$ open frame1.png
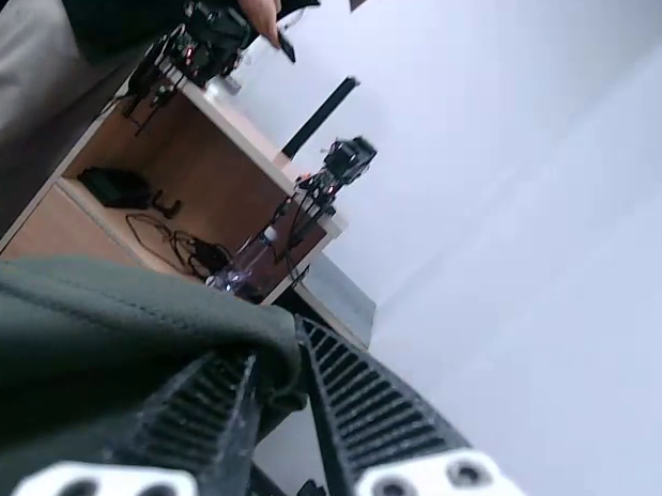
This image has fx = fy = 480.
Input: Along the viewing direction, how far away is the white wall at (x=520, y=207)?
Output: ~64.8 inches
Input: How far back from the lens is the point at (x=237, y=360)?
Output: ~4.4 inches
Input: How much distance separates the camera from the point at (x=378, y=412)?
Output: ~3.8 inches
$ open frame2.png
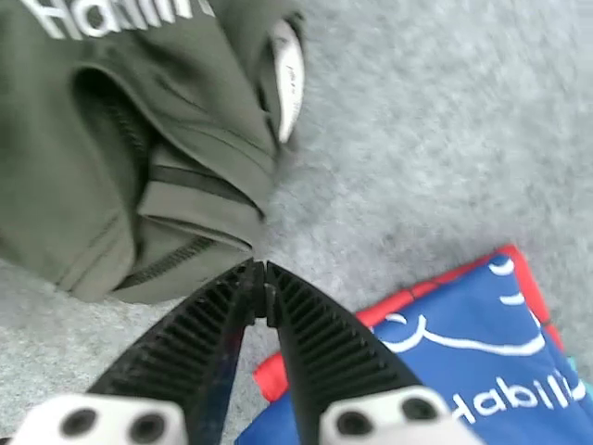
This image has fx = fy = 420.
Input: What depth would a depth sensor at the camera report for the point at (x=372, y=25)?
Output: ~6.9 inches
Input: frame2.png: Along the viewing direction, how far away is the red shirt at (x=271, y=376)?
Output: ~8.2 inches
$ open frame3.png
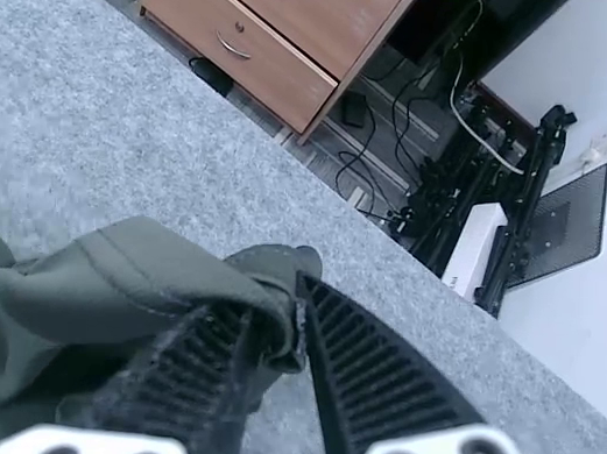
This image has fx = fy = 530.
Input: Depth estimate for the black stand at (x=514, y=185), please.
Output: ~47.2 inches
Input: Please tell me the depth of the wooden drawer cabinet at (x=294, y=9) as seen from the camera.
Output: ~38.9 inches
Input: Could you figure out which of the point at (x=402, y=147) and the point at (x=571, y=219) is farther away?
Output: The point at (x=402, y=147)
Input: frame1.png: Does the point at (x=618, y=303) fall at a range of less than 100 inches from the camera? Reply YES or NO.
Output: YES
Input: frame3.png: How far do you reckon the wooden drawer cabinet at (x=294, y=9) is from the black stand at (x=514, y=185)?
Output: ~24.8 inches
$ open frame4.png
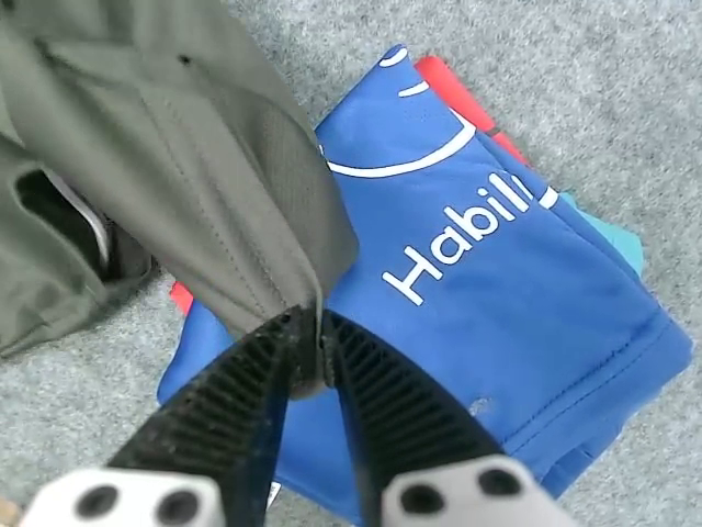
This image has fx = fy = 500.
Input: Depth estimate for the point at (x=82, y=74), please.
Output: ~6.6 inches
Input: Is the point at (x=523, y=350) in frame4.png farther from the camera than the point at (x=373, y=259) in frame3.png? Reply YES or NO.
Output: NO
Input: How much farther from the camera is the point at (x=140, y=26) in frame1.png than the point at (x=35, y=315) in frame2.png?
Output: 24.8 inches
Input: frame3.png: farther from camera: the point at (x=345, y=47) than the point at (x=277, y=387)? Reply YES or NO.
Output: YES
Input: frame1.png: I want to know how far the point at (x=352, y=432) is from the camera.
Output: ~3.6 inches
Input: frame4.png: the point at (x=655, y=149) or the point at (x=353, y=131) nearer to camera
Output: The point at (x=353, y=131)
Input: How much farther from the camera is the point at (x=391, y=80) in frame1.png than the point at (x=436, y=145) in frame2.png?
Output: 60.8 inches
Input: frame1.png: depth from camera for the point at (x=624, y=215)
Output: ~57.5 inches
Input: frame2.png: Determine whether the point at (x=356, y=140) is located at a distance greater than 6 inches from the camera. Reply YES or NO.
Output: YES
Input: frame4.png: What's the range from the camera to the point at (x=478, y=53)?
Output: ~8.3 inches
